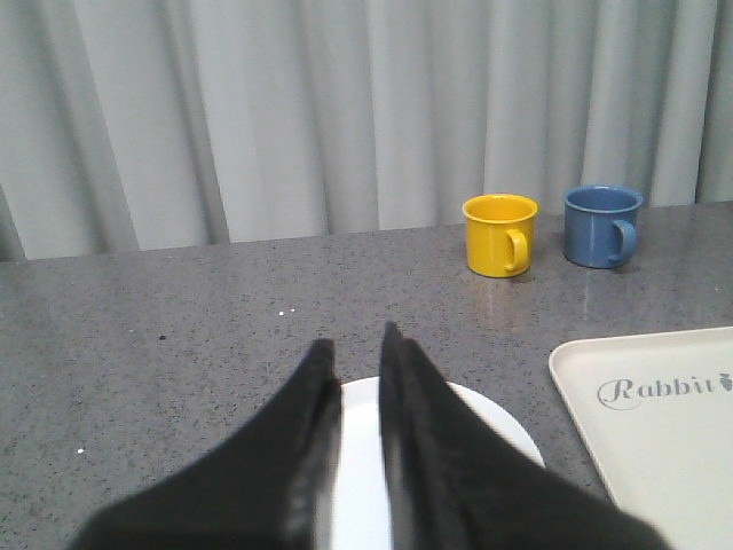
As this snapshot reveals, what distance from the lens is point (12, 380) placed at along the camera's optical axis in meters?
0.507

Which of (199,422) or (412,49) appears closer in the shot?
(199,422)

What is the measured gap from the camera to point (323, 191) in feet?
2.389

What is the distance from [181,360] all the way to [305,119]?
320 mm

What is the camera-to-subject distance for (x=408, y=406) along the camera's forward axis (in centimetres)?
9.0

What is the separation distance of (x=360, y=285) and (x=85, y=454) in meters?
0.298

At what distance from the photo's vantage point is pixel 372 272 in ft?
2.083

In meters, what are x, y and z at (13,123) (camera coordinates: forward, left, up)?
(0.662, 0.414, 0.148)

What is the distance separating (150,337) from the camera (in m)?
0.552

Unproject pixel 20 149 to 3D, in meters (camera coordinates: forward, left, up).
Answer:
(0.677, 0.415, 0.119)

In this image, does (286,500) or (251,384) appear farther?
(251,384)

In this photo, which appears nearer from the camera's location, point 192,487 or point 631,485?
point 192,487

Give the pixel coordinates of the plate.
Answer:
(491, 421)

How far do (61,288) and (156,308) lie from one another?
0.151m

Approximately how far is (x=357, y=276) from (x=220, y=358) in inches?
7.25

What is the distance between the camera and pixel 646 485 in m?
0.341

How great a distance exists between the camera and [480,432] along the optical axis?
80 mm

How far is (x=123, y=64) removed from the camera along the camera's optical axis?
0.639m
